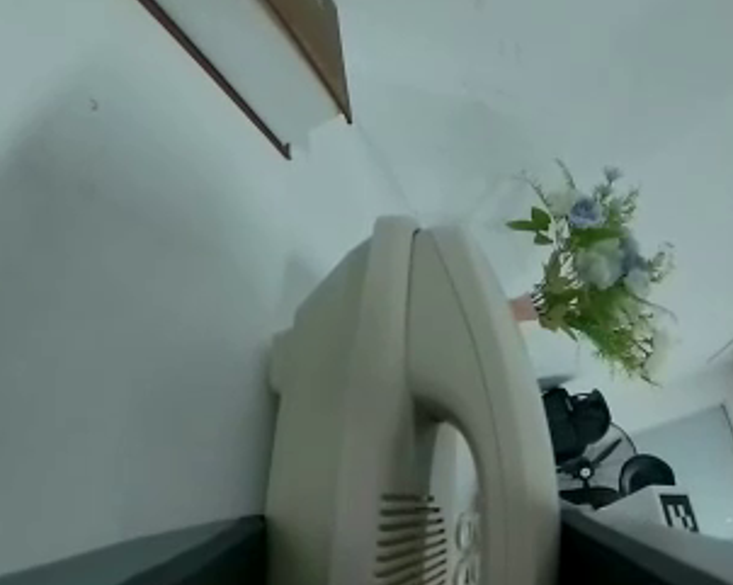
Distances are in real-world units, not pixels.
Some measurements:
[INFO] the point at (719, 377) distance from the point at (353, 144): 328.2 cm.
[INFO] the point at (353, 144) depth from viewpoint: 38.9 cm.
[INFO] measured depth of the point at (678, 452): 200.2 cm.
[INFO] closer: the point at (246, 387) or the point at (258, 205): The point at (246, 387).
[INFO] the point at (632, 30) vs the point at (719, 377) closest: The point at (632, 30).
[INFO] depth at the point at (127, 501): 7.4 cm.
